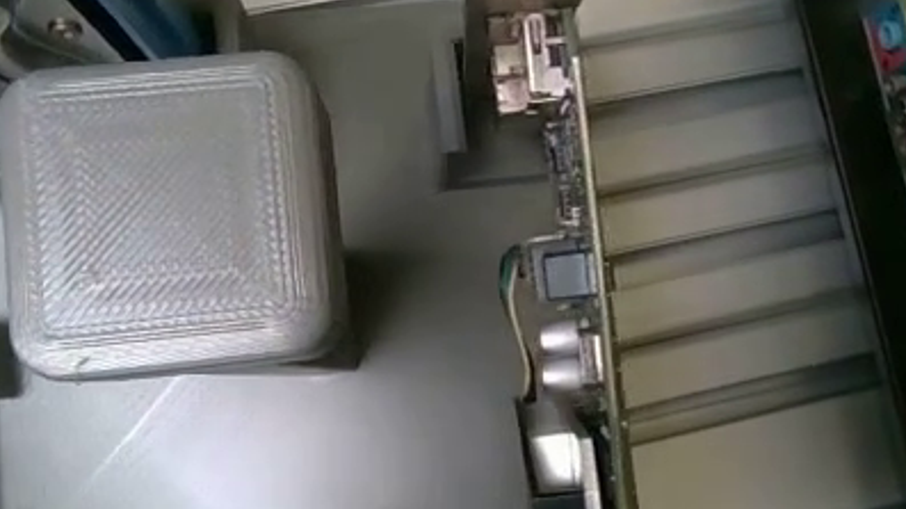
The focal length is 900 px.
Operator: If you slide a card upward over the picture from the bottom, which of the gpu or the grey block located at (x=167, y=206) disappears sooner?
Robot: the gpu
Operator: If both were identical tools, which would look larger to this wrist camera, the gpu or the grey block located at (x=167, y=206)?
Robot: the grey block
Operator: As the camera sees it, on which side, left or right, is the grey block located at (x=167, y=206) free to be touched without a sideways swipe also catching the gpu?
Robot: left
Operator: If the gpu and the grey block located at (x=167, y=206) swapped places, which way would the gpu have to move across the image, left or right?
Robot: left
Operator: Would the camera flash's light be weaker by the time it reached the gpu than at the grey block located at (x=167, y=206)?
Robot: yes
